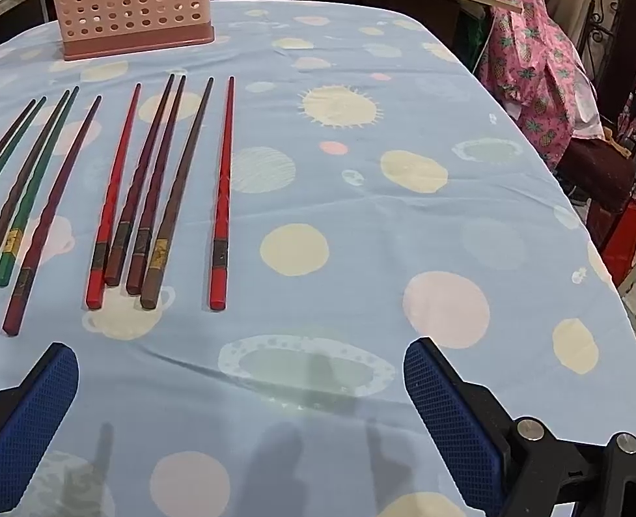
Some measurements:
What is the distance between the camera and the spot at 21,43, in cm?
41.8 cm.
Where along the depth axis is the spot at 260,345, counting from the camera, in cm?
17.3 cm.
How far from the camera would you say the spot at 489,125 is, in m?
0.327 m.
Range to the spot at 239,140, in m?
0.271 m.
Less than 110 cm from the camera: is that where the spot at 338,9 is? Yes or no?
Yes.
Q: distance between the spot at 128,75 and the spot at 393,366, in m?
0.346 m.
